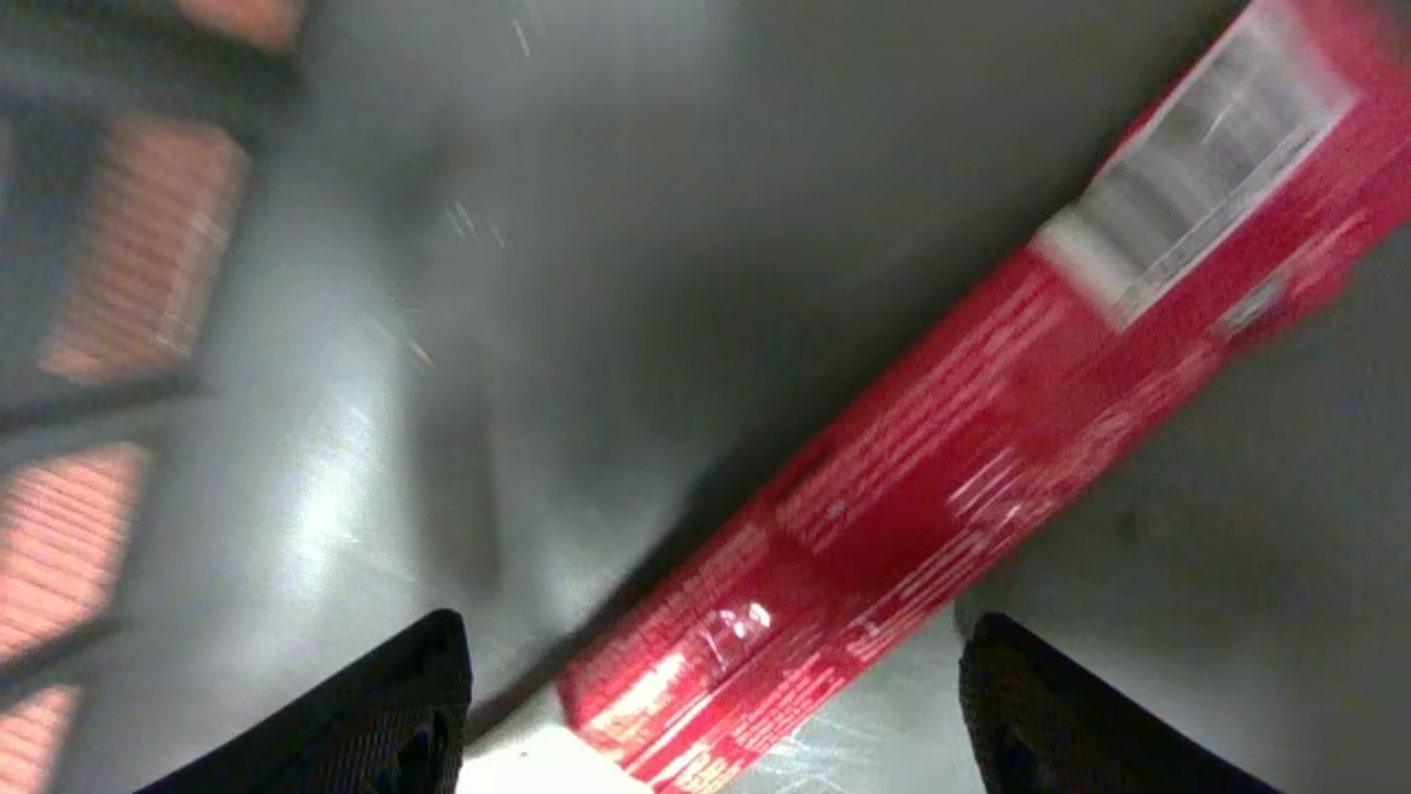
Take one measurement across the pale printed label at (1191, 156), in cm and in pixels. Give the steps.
Physical span ≈ 1.5 cm
Endpoints: (1153, 121), (1251, 213)
Span in pixels = √((1251 − 1153)² + (213 − 121)²) = 134 px
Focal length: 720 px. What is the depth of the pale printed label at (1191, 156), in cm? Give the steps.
Distance from the camera = focal length × physical span ÷ span in pixels = 720 × 1.5 ÷ 134 = 8.1 cm
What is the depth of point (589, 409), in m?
0.10
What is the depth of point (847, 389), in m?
0.10
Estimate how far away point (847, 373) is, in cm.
9.5
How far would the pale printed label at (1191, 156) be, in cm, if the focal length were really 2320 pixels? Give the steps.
Distance from the camera = focal length × physical span ÷ span in pixels = 2320 × 1.5 ÷ 134 = 26.0 cm
